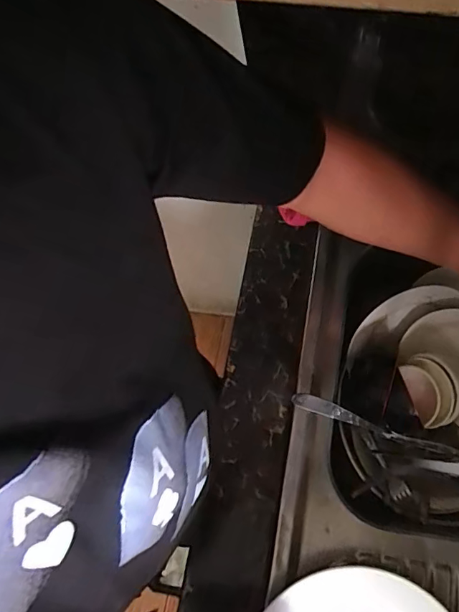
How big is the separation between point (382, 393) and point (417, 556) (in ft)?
0.620

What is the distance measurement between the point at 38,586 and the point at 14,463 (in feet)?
0.333

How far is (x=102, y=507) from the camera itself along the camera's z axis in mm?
324

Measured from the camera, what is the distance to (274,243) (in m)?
0.623

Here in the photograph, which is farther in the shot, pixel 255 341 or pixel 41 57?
pixel 255 341

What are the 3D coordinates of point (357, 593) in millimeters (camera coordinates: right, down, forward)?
(132, 289, 435)

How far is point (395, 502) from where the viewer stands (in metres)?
0.557

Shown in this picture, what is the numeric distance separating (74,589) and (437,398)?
0.441m

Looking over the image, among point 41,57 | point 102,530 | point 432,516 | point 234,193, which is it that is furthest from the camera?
point 432,516

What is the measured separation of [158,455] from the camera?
0.362 m

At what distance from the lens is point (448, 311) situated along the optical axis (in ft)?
1.894

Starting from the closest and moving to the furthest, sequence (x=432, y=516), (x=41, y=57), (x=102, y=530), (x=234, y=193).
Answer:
(x=41, y=57), (x=102, y=530), (x=234, y=193), (x=432, y=516)

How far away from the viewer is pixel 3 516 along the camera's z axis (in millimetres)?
275

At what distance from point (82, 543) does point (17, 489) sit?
0.081 meters

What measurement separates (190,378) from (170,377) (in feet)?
0.149

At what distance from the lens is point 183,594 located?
512 millimetres

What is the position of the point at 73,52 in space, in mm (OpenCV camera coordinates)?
(-80, -136, 262)

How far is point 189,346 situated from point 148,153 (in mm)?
207

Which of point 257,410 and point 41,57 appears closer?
point 41,57

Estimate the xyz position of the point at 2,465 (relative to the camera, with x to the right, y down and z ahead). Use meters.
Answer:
(-0.114, 0.084, 0.261)

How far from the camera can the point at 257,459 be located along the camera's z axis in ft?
1.775

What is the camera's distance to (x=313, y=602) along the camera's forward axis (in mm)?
438

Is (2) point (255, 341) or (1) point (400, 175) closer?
(1) point (400, 175)
